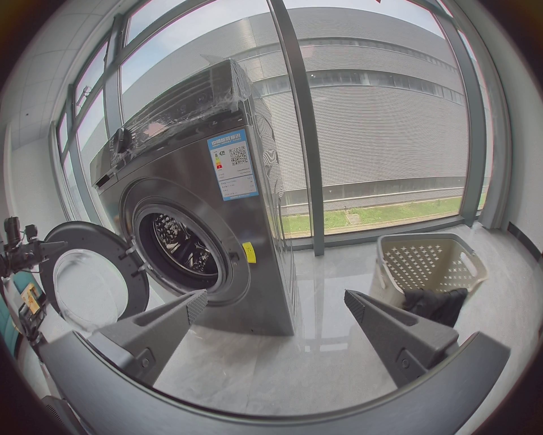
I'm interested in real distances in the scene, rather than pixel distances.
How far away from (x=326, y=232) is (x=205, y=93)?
103.6 cm

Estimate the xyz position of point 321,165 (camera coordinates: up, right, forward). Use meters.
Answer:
(0.299, 0.285, 0.799)

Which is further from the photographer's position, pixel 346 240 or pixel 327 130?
pixel 346 240

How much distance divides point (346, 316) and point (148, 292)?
0.823 meters

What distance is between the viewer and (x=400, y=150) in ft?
2.245

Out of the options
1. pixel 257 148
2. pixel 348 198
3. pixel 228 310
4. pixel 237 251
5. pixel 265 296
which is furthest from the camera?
pixel 348 198

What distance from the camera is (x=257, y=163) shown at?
0.232m

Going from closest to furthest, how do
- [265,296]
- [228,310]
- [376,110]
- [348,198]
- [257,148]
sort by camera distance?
1. [257,148]
2. [265,296]
3. [228,310]
4. [376,110]
5. [348,198]

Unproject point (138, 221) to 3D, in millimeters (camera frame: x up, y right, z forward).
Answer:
(-10, -380, 327)

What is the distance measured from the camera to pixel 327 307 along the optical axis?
60.0 cm

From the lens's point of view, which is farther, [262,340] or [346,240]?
[346,240]

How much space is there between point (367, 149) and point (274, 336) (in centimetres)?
106.5

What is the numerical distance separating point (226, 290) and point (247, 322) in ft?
0.636

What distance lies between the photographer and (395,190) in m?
0.826

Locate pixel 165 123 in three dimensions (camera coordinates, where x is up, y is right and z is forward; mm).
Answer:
(167, -191, 197)

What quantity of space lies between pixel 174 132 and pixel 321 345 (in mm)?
782

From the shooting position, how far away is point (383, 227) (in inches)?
37.75

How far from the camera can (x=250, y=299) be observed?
393mm

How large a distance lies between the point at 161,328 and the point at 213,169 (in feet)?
0.770

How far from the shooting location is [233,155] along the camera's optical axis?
0.727 ft

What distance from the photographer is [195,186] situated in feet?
0.836

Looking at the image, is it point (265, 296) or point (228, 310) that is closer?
point (265, 296)

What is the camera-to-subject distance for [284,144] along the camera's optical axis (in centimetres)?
79.1
